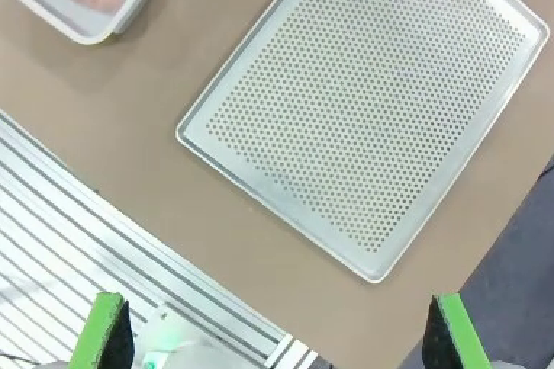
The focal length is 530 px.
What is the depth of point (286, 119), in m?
0.623
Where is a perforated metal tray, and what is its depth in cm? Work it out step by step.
Pixel: (360, 93)
Opposite edges: (269, 8), (468, 158)
Apparent span = √((468 − 269)² + (158 − 8)²) = 249 px
True span ≈ 30.7 cm
Depth = focal length × true span / apparent span = 530 × 30.7 / 249 = 65.3 cm
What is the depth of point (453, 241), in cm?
63.0
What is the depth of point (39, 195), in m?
0.759
